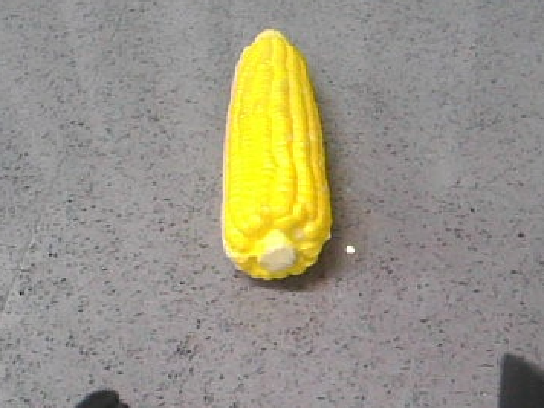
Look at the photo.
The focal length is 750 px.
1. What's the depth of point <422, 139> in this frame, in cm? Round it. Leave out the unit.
41
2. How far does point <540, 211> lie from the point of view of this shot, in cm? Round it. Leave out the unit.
37
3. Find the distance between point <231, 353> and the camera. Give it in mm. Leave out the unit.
317
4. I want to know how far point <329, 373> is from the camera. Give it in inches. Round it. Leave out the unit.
12
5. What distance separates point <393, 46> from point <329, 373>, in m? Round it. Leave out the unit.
0.25
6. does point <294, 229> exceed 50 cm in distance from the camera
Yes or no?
no
